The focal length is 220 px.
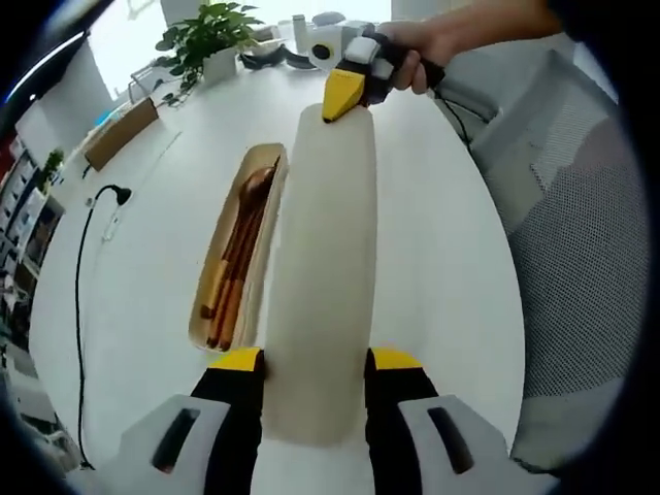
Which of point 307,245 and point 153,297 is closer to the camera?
point 307,245

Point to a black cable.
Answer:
(78, 268)

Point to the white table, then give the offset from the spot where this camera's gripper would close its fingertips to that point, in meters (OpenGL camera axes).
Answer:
(155, 248), offset (-0.207, 0.053, -0.091)

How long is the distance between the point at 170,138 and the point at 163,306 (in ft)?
1.32

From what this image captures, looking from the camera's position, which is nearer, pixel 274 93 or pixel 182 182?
pixel 182 182

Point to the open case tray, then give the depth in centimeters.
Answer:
(209,283), 17.0 centimeters

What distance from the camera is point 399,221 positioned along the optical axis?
0.689 ft

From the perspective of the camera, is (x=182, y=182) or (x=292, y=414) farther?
(x=182, y=182)

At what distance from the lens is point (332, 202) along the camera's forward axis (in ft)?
0.36

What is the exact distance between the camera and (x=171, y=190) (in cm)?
26.3

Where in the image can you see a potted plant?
(201, 36)

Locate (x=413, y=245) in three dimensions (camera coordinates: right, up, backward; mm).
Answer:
(87, 4, -196)

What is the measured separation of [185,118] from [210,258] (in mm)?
496

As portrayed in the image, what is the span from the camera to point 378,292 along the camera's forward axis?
0.18 metres

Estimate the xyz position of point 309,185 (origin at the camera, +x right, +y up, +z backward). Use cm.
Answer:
(-0.7, 3.5, -11.3)

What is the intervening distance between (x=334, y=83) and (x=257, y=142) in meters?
0.21

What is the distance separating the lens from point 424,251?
0.632 ft

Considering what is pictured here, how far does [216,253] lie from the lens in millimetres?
183

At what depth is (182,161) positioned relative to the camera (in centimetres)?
29.9

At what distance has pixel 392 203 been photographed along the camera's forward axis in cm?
22.1

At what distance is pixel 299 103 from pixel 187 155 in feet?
0.77
